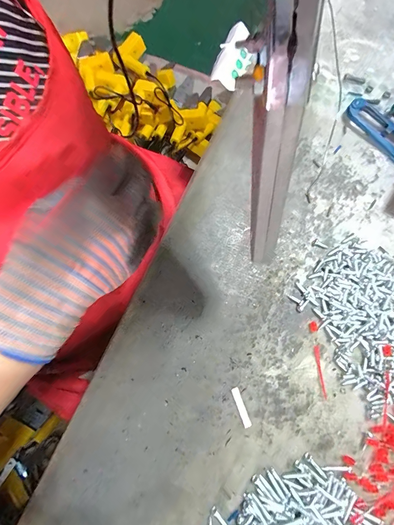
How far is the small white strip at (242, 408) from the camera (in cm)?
23.0
